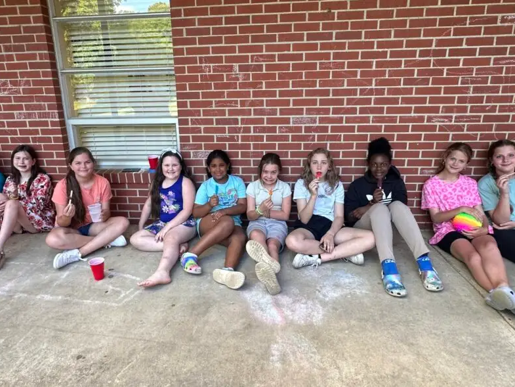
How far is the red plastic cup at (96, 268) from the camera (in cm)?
272.3
